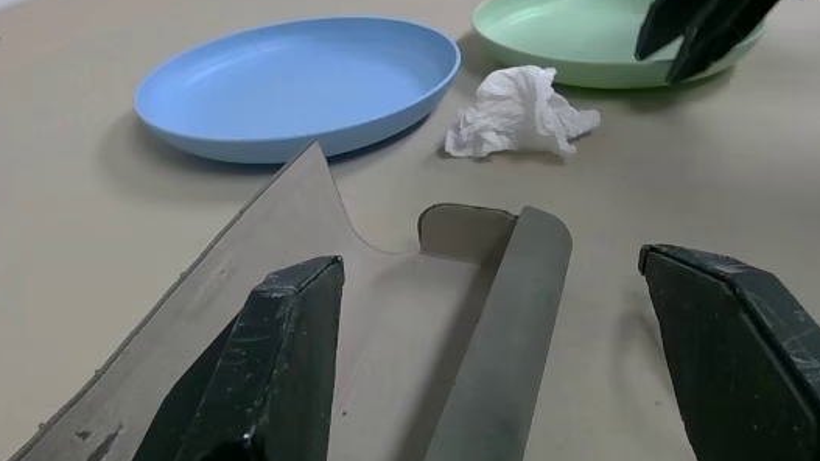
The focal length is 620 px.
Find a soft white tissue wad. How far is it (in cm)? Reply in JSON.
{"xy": [518, 114], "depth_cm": 29.2}
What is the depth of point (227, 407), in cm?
6.2
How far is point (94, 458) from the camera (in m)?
0.127
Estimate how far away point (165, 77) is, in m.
0.370
